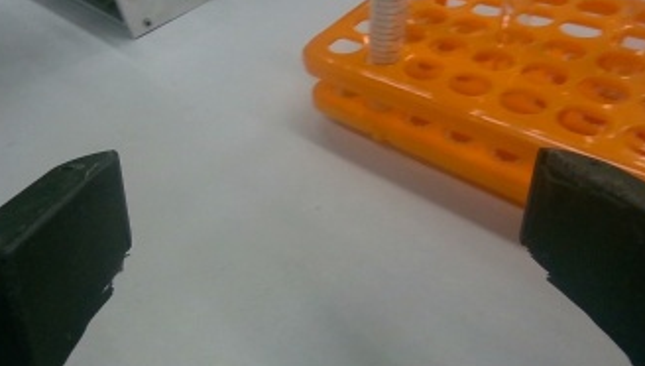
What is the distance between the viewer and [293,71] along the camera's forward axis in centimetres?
29.4

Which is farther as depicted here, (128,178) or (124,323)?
(128,178)

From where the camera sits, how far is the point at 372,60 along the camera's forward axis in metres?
0.20

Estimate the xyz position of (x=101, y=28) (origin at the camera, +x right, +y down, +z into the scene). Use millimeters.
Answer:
(-198, -138, 365)

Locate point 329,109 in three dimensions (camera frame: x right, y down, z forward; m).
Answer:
(0.003, -0.040, 0.233)

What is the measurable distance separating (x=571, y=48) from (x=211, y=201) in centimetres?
18.7

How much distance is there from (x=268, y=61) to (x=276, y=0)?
0.10 meters

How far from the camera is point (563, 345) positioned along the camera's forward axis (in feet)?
0.52

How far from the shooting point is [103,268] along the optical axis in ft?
0.25

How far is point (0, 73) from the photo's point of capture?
0.33 metres

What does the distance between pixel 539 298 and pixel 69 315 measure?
0.16 m

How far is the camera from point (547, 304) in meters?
0.17

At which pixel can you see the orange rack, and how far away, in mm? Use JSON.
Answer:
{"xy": [567, 83], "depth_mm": 182}

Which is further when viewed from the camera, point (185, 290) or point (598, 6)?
point (598, 6)

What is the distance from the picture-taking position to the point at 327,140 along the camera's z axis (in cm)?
24.3

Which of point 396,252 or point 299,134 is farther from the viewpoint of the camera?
point 299,134

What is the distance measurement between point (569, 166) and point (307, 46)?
167mm

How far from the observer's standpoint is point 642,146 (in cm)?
15.8
